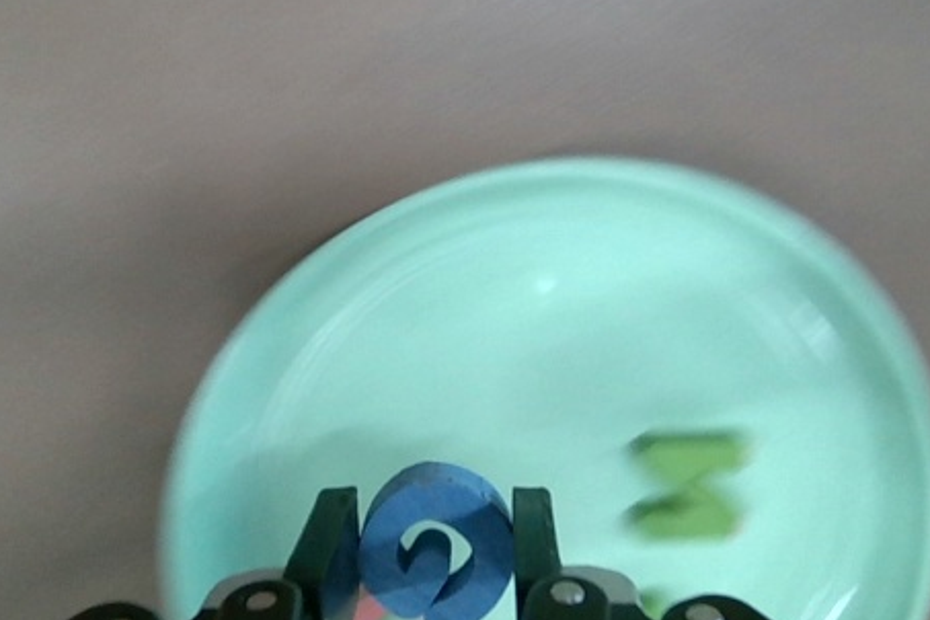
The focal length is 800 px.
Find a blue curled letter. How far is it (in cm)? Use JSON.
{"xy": [442, 512], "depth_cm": 14.8}
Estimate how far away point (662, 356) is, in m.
0.217
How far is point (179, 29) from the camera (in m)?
0.197
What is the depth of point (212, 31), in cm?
19.8
